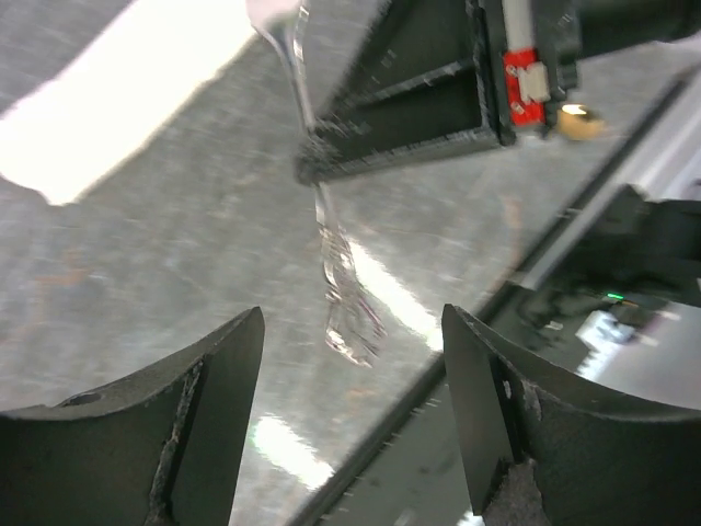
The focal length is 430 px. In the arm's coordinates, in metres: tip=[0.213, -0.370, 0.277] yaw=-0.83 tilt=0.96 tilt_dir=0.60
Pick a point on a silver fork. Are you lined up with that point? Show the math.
Silver fork: pixel (278, 21)
Spot straight below the gripper: (302, 303)
Offset right in the picture ≈ -0.026 m
Offset up in the picture ≈ 0.116 m
Picture right, in the arm's axes = (cos(yaw), sin(yaw)) = (cos(-0.83), sin(-0.83)) = (0.675, -0.738)
Picture up, in the arm's axes = (-sin(yaw), cos(yaw)) = (0.738, 0.675)
Move = offset right × picture right + offset up × picture up = -0.026 × (0.675, -0.738) + 0.116 × (0.738, 0.675) = (0.068, 0.097) m
Target = tip + move = (0.213, -0.370) + (0.068, 0.097) = (0.281, -0.273) m
Length of the move = √(0.068² + 0.097²) = 0.118 m
Lined up (within 0.02 m)? 0.118 ≥ 0.02, so no
